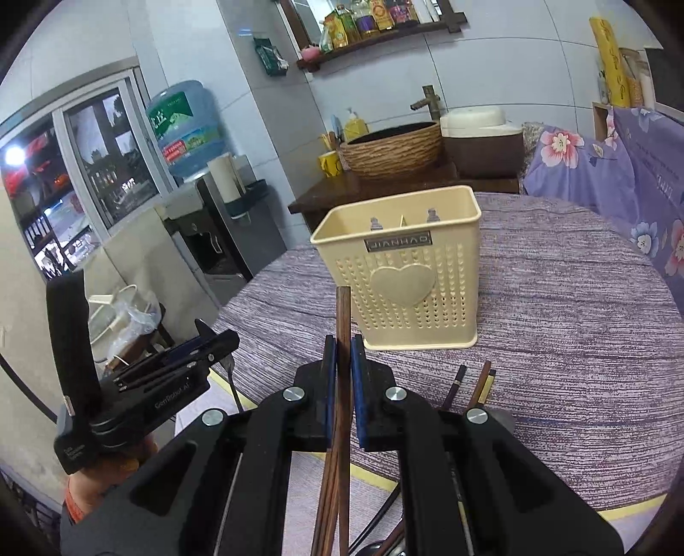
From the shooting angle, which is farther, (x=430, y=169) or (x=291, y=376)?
(x=430, y=169)

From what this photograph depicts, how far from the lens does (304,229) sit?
1.092 m

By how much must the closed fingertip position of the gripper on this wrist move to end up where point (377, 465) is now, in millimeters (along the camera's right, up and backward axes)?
(30, -133, -59)

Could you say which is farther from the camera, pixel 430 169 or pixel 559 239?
pixel 430 169

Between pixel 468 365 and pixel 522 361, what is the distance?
60 millimetres

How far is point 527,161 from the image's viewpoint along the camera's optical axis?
1.789 feet

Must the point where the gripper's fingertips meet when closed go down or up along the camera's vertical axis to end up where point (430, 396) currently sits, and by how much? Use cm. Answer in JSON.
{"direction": "down", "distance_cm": 8.2}

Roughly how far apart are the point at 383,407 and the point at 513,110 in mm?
1192

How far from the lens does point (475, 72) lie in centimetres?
71.3

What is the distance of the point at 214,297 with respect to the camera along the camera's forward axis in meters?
1.206

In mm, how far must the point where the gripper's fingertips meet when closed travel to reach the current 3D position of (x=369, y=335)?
169

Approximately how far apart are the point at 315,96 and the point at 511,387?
1.335 meters

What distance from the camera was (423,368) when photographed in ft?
0.843

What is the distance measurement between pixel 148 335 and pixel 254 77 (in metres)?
0.948

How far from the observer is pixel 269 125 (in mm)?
854

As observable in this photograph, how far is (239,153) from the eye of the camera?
965 millimetres

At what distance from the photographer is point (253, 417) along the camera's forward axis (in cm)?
6.7

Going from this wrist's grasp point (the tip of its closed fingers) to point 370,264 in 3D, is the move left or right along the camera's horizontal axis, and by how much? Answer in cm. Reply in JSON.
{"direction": "right", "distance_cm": 2.2}

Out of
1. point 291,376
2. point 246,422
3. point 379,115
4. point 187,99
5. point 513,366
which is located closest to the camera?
point 246,422

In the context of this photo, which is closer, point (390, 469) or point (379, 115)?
point (390, 469)

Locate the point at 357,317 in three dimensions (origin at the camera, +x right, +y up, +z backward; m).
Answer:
(0.015, -0.044, -0.277)

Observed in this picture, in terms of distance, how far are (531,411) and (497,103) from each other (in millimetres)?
1112

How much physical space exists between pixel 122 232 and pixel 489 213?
4.081 feet

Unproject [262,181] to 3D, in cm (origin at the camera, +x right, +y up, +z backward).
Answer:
(-31.3, 36.8, -94.7)

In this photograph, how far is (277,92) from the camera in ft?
2.842

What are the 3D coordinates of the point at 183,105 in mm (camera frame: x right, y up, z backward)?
(-593, 632, -690)

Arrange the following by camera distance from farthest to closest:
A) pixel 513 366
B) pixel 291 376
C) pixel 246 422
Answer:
pixel 291 376, pixel 513 366, pixel 246 422
